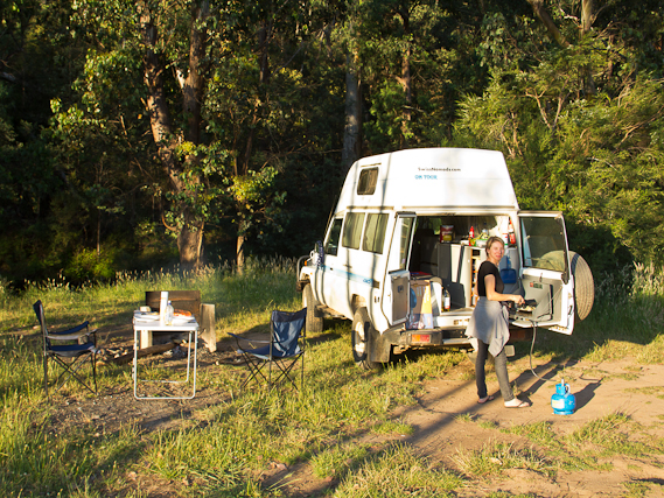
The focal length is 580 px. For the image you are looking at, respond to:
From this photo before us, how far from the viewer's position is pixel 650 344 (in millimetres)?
9018

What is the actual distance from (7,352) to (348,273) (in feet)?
16.0

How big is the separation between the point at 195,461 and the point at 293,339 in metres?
2.08

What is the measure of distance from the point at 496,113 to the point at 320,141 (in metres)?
11.6

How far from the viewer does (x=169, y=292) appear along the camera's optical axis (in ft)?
26.4

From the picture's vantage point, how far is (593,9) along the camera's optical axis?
48.6ft

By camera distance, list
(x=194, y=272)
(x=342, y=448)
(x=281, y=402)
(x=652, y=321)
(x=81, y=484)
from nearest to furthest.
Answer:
(x=81, y=484)
(x=342, y=448)
(x=281, y=402)
(x=652, y=321)
(x=194, y=272)

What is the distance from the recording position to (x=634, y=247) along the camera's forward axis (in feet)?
40.5

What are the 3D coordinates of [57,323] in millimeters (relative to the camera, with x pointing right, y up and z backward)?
(-4917, -1339, -10383)

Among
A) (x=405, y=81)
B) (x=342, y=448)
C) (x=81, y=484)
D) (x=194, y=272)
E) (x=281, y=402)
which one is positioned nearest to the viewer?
(x=81, y=484)

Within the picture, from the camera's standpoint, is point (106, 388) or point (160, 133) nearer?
point (106, 388)

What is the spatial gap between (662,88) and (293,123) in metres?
10.5

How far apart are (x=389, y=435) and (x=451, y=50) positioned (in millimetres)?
20610

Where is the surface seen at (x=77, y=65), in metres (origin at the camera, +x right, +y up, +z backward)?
(-8.24, 5.93, -18.77)

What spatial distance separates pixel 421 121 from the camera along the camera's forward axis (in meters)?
23.0

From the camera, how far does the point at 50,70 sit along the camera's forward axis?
21.6 meters

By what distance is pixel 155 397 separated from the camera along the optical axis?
622 centimetres

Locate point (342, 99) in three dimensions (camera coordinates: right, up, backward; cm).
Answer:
(47, 675, -2644)

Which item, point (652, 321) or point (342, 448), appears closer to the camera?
point (342, 448)

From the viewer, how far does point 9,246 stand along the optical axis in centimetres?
2286

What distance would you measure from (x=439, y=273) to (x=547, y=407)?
8.90ft

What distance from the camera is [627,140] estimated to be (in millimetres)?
12999

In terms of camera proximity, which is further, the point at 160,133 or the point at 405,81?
the point at 405,81
